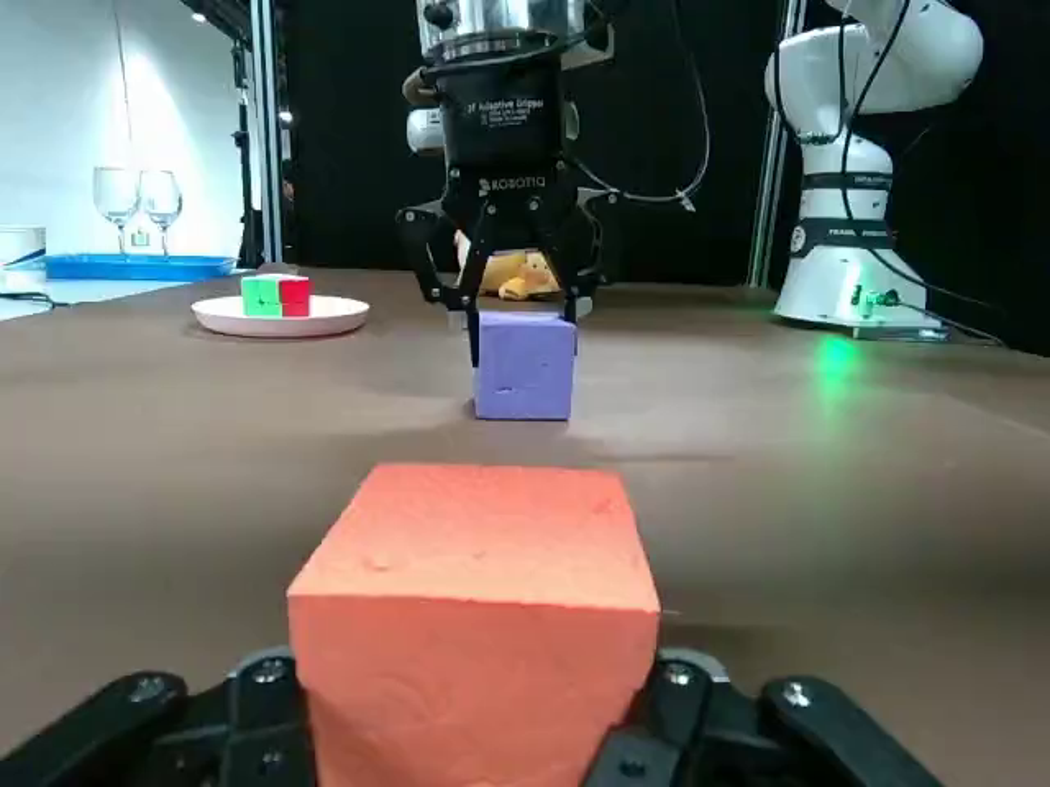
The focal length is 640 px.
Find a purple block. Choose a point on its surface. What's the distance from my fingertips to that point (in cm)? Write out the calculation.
Where the fingertips would meet: pixel (494, 608), depth: about 15.6 cm
Purple block: pixel (527, 369), depth: about 39.4 cm
Ahead = object depth - fingertip depth = 39.4 - 15.6 = 23.8 cm
Right of the fingertips: about 0.8 cm
Down from the fingertips: about -7.1 cm
Total distance = sqrt(ahead^2 + right^2 + down^2) = sqrt(23.8^2 + 0.8^2 + (-7.1)^2) = 24.8 cm
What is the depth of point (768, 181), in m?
1.485
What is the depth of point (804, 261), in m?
0.884
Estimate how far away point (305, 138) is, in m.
1.447
